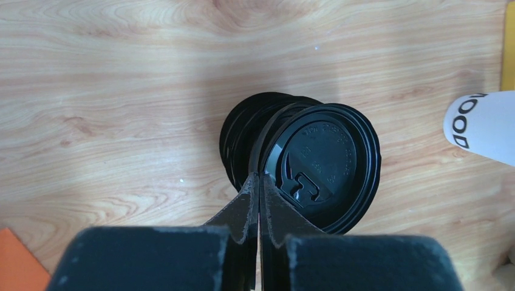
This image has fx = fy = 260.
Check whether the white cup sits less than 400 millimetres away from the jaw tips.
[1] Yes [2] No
[1]
